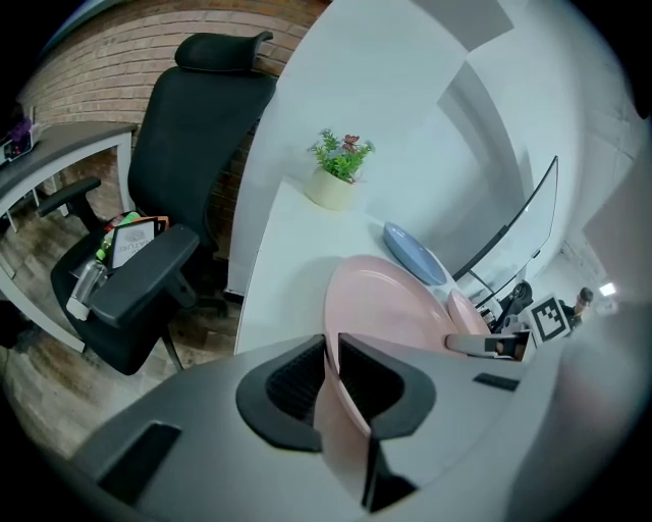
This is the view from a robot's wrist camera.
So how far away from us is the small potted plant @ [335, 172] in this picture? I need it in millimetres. ~326 mm
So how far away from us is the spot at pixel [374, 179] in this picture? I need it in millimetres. ~461 mm
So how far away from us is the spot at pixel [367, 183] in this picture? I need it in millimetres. ~465 mm
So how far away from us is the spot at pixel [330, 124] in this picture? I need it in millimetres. ~339 mm
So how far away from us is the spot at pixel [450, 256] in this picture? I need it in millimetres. ~1056 mm
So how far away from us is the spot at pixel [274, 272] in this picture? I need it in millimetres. ~158 mm
